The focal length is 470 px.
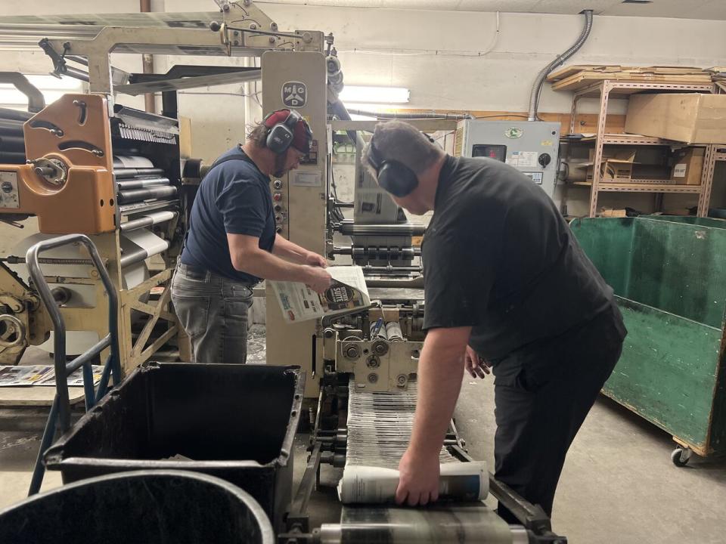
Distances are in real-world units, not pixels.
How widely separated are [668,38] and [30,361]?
5964 mm

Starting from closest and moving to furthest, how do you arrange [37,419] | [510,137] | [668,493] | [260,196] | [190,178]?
1. [260,196]
2. [668,493]
3. [37,419]
4. [190,178]
5. [510,137]

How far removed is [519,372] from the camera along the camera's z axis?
1.18m

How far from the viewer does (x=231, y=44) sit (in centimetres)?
226

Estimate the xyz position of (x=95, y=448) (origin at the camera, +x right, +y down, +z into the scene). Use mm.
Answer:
(-622, 411, 1098)

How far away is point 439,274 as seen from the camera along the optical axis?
3.32ft

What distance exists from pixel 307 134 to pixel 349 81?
9.17ft

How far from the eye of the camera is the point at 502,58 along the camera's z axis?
4.38m

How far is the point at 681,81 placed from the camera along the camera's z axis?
387cm

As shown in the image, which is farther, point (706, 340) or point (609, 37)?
point (609, 37)

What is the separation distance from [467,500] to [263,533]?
1.98ft

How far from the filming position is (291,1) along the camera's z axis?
4078mm

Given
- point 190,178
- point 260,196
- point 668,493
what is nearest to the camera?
point 260,196

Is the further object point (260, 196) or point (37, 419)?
point (37, 419)

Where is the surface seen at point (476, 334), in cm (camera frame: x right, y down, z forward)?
(30, 17, 126)

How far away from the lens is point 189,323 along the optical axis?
1.95m

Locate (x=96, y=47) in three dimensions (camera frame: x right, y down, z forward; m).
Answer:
(-1.28, -1.08, 2.27)

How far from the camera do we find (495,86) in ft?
14.5

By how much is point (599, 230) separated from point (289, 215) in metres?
2.04

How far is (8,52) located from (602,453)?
5.36m

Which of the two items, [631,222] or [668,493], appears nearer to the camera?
[668,493]

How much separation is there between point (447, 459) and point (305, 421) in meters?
1.17

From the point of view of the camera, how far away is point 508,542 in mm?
976
